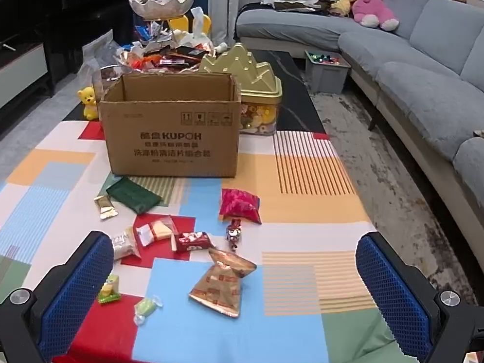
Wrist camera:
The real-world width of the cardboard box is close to 23.0 cm.
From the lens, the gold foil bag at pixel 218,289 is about 33.0 cm away.
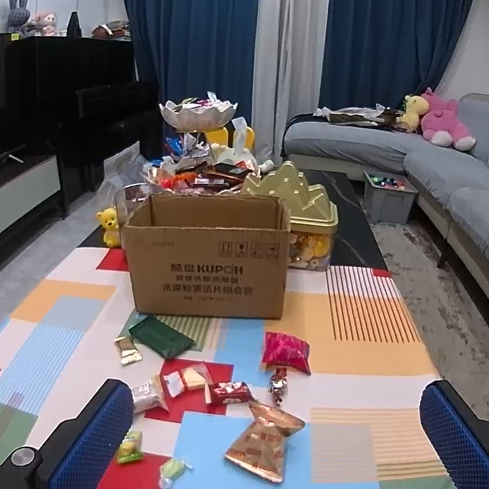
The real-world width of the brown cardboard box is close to 23.2 cm.
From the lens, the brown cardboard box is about 48.2 cm away.
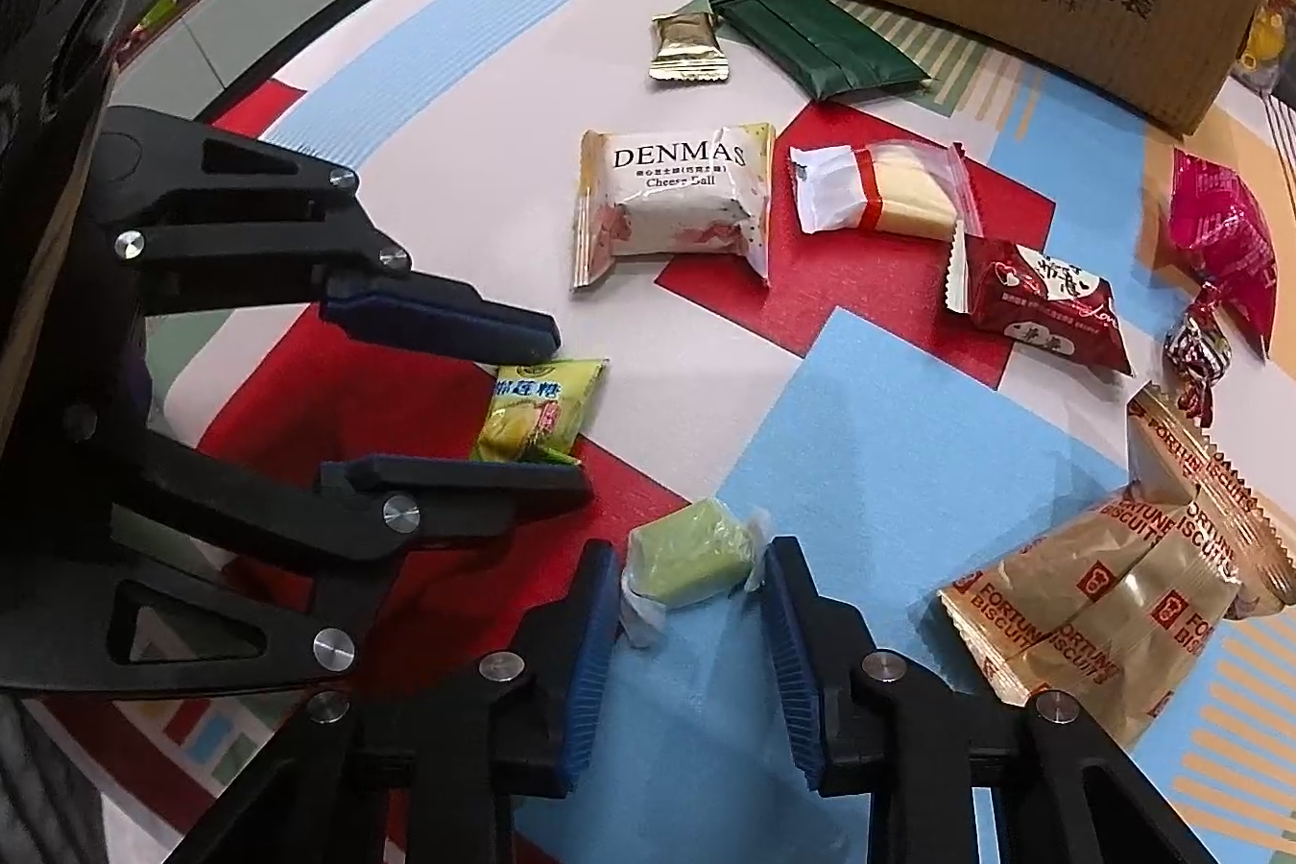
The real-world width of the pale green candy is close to 2.7 cm.
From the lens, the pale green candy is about 12.0 cm away.
